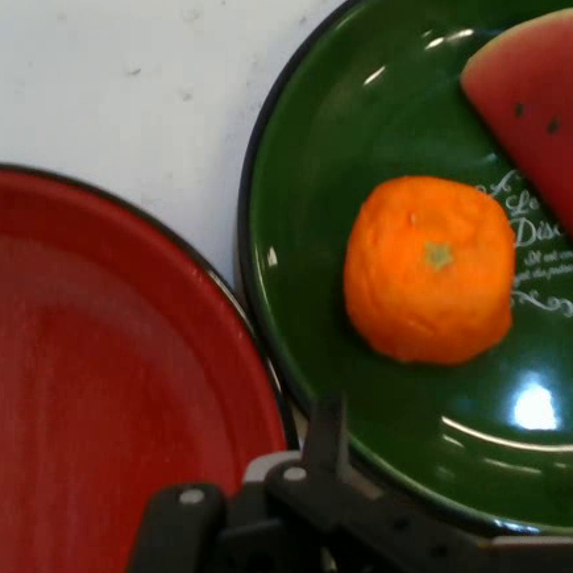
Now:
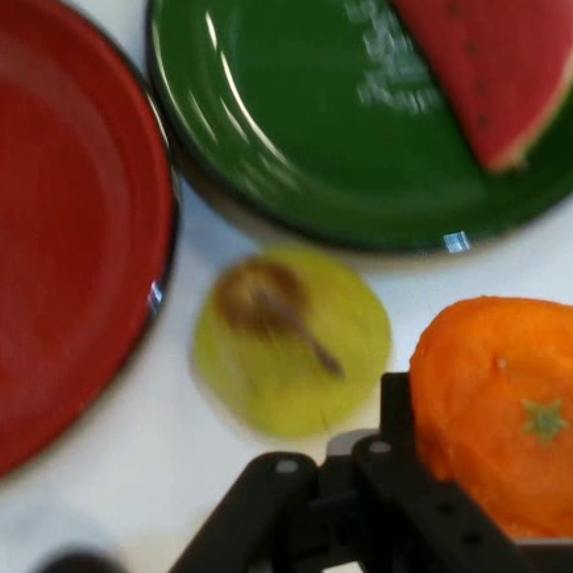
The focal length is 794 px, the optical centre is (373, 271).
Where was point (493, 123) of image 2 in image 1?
out of view
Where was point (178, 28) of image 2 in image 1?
[278, 238]
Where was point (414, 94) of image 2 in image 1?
[569, 296]
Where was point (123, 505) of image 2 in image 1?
out of view
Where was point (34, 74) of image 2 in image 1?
[106, 306]
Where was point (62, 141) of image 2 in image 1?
[142, 388]
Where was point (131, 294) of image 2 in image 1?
out of view
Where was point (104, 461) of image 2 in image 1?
out of view
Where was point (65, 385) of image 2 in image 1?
out of view
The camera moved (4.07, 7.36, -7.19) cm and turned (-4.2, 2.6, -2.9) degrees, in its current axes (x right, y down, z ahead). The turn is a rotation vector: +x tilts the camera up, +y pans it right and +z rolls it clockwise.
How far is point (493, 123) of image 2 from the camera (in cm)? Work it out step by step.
Match in image 1: out of view, so can't triangulate
Depth by eye ≈ 35.4 cm
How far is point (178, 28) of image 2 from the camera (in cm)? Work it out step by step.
Match in image 1: (278, 238)
Lens distortion: small
With the camera's turn undone = (278, 238) rotated by (4.2, -2.6, 2.9) degrees = (244, 173)
Disparity in y = 173 - 28 = 145 px
Pixels from centre = 173 - 271 = -98 px
Depth = (focal length * move down - pixels from centre * move ahead) / disparity = (794 * 7.36 - (-98) * (-7.19)) / 145 = (5843.84 - 704.62) / 145 = 5139.22 / 145 = 35.4 cm
